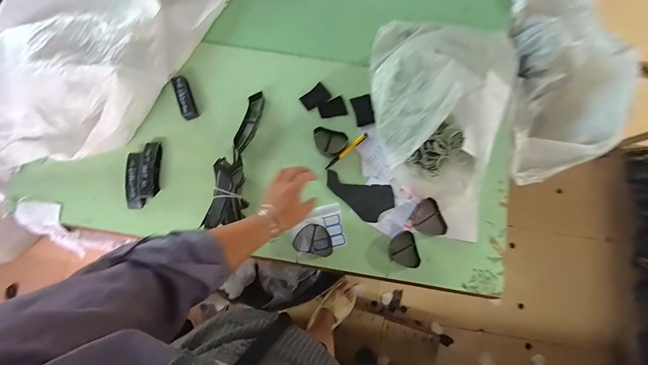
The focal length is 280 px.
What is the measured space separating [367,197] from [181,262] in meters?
0.438

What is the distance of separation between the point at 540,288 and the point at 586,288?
167 millimetres

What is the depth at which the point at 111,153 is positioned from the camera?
69.1 centimetres

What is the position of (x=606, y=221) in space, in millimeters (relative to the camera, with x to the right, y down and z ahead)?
(1297, 177, 1300)

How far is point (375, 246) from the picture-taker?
66.5cm

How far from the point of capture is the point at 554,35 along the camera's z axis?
70.5 centimetres

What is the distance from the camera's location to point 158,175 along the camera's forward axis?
0.691 meters

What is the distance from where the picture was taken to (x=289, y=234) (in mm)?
660

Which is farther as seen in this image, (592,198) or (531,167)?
(592,198)

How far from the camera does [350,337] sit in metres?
1.215

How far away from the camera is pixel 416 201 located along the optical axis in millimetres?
680

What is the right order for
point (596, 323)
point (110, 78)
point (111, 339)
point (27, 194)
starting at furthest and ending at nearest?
point (596, 323)
point (27, 194)
point (110, 78)
point (111, 339)

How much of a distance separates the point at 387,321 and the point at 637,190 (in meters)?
1.251

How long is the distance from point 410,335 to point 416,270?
748 millimetres

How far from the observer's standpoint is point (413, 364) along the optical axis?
118.5 cm

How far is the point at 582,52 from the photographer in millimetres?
690

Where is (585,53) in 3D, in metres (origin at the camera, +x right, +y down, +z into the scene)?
(0.635, -0.314, 0.688)

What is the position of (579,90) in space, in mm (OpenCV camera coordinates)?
(705, -254, 780)

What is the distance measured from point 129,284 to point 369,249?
0.489 meters

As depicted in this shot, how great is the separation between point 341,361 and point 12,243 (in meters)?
1.648

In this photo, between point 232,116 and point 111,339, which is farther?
point 232,116

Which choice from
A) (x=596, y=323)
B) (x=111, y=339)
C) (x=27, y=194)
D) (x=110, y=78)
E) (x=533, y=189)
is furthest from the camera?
(x=533, y=189)

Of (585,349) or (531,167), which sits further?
(585,349)
